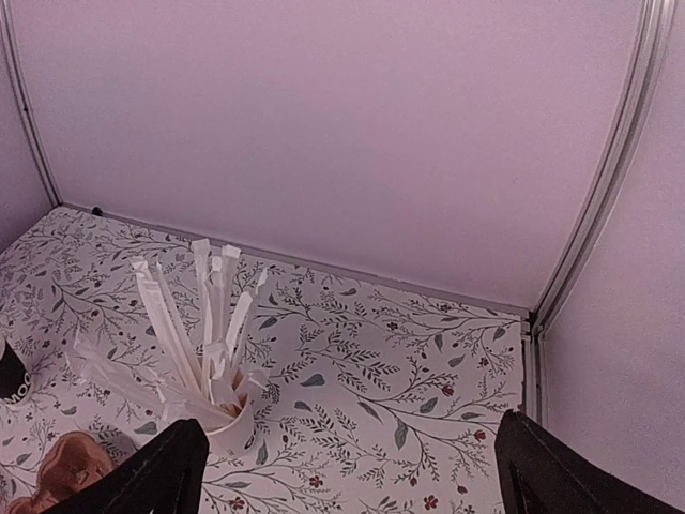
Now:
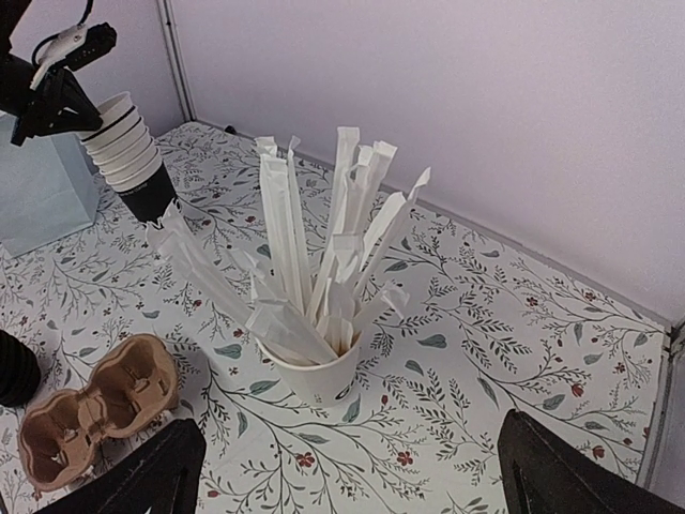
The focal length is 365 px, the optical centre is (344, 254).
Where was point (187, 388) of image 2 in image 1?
hidden
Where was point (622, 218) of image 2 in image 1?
[459, 237]
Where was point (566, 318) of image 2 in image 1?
[426, 333]
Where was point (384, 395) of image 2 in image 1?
[284, 435]
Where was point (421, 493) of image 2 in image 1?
[338, 505]
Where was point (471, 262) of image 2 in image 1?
[332, 304]
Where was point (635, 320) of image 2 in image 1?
[490, 318]
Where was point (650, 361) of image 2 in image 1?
[511, 349]
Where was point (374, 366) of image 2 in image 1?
[269, 414]
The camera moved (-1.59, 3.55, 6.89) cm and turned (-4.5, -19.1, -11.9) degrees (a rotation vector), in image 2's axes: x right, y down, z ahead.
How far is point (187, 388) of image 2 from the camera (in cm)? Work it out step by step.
Same point in image 1: hidden, so can't triangulate
Depth ≈ 35.0 cm
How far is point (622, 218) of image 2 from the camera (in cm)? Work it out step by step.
Same point in image 1: (459, 237)
Lens distortion: too large to triangulate
Depth ≈ 37.0 cm
